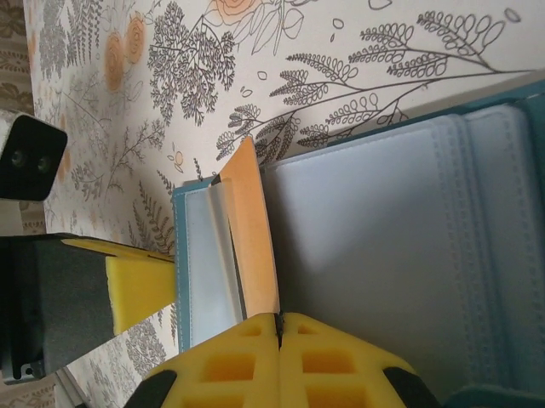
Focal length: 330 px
- Seen from the camera, which is farther off, the holder seen at [366, 255] or the point at [150, 344]?
- The point at [150, 344] is deeper.
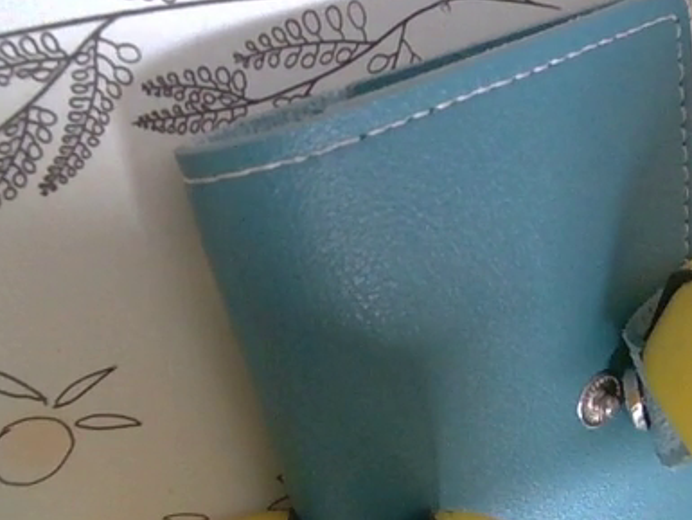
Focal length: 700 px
- Seen from the camera, which is farther off, the snap seen at [597, 402] or the point at [245, 274]?
- The snap seen at [597, 402] is deeper.
